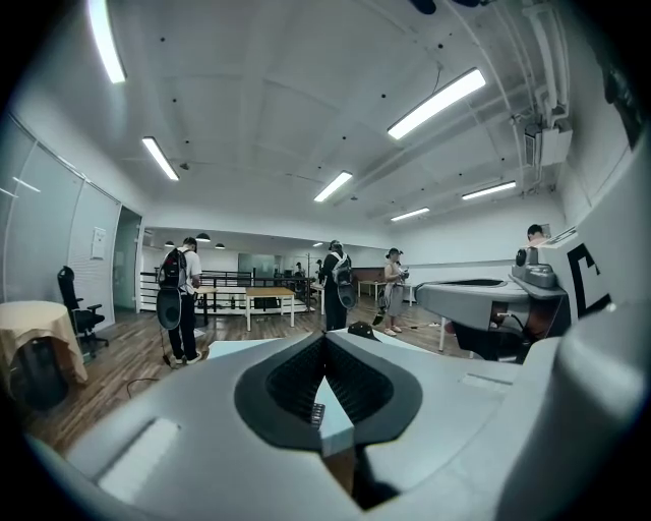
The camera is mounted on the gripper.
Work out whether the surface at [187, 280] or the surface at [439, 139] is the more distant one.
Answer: the surface at [439, 139]
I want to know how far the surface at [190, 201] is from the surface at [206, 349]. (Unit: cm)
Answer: roughly 354 cm
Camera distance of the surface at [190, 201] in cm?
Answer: roughly 307 cm
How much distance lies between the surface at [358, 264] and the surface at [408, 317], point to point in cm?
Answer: roughly 396 cm
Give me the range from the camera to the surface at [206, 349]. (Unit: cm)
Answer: roughly 173 cm
